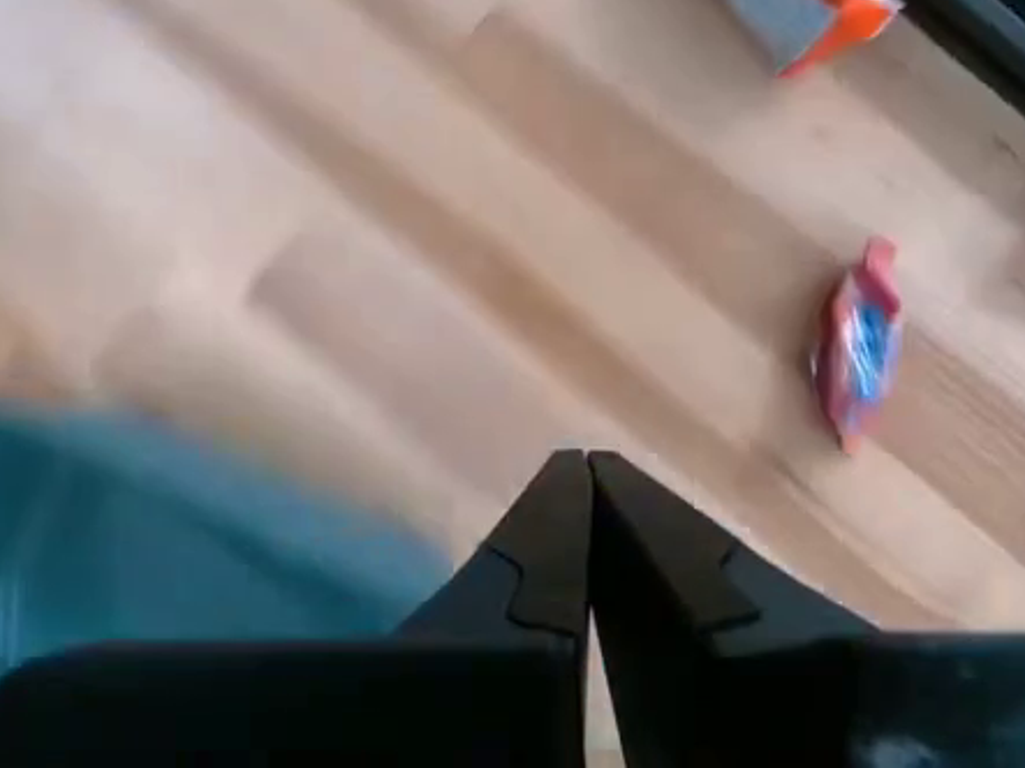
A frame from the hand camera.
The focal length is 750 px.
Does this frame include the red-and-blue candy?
yes

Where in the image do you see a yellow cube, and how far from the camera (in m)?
I can't tell, because I don't see any yellow cube.

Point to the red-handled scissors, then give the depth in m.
I can't spot any red-handled scissors.

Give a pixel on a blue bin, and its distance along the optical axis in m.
(72,540), 0.223 metres

